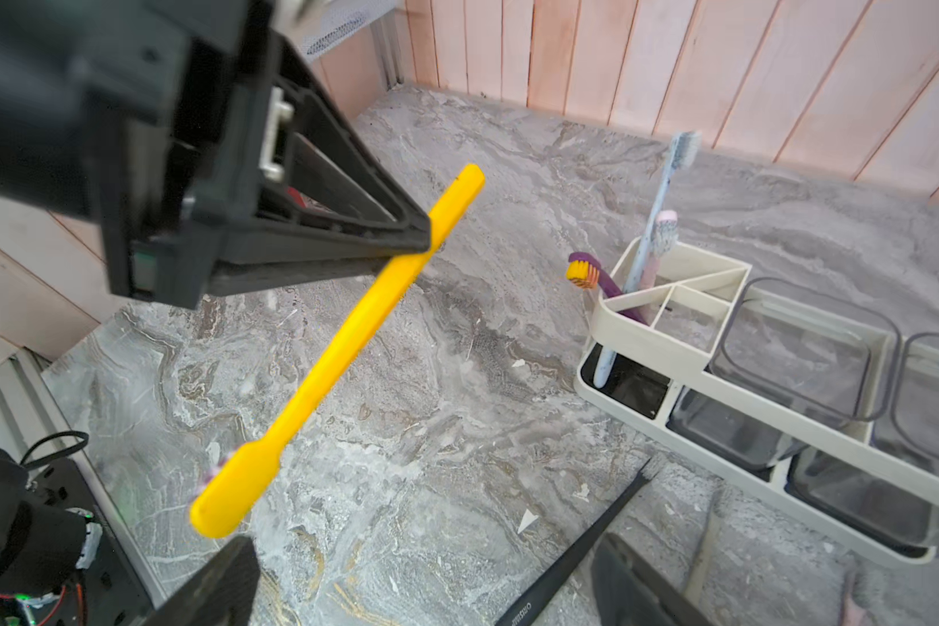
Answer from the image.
Is the gripper to the left of the cream toothbrush holder @ <652, 346> in the image? (Y/N)

Y.

Is the gripper to the left of the black toothbrush @ <565, 573> in the image? (Y/N)

Y.

Does the TCP fall short of the black toothbrush @ <565, 573> after 8 inches along its heading? (Y/N)

N.

Identify whether the end effector should move up or down in the wrist image to point at the black toothbrush @ <565, 573>.

down

How much more forward travel do the fingers need to be level with the cream toothbrush holder @ <652, 346> in inches?

6.5

